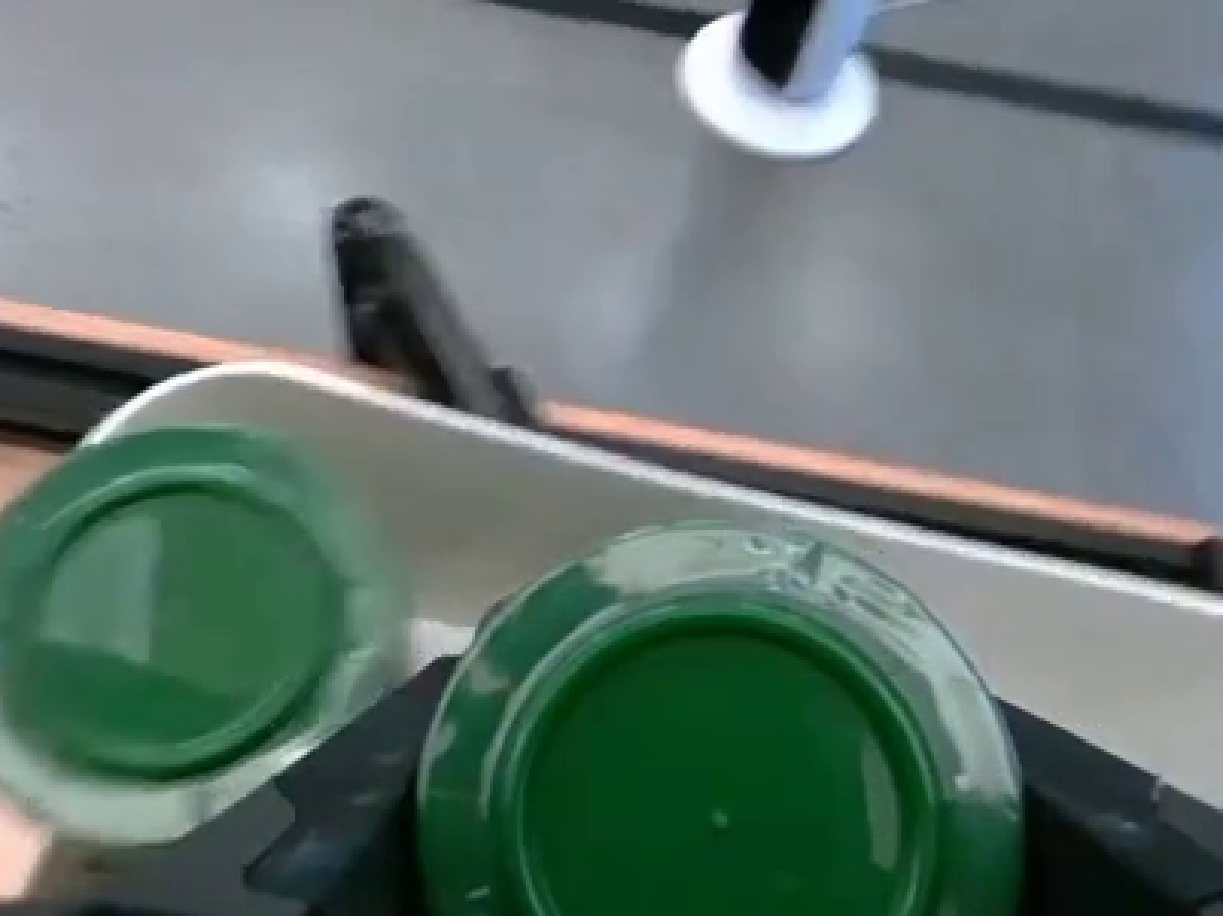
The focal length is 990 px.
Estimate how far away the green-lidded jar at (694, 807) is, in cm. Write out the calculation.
True size ≈ 4.4 cm
Opposite edges: (421, 807), (1020, 807)
Size in the image = 1020 - 421 = 599 px
Depth = focal length · true size / size in the image = 990 · 4.4 / 599 = 7.3 cm
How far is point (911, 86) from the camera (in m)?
1.50
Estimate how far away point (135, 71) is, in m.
1.33
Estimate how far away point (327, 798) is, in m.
0.07
